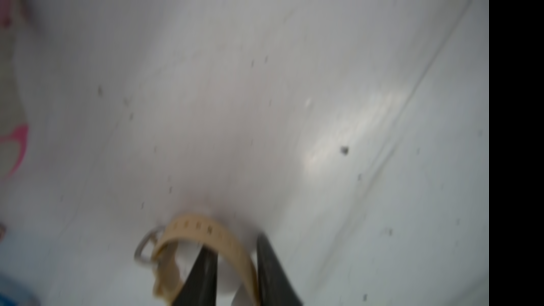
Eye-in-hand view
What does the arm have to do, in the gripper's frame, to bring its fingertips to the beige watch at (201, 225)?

From the current fingertip position, the beige watch at (201, 225) is reached by moving 0.8 inches to the left, 0.8 inches up and 0.1 inches back.

